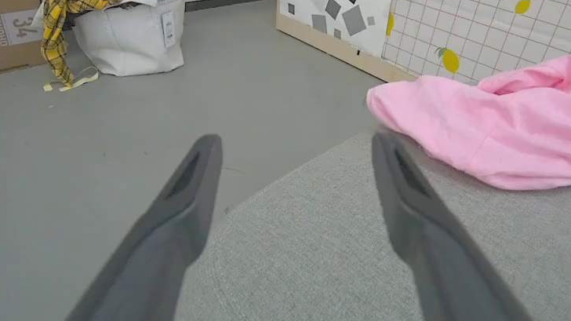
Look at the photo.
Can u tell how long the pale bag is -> 33 centimetres.
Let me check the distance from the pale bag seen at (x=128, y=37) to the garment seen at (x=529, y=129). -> 113 centimetres.
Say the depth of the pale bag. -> 120 centimetres.
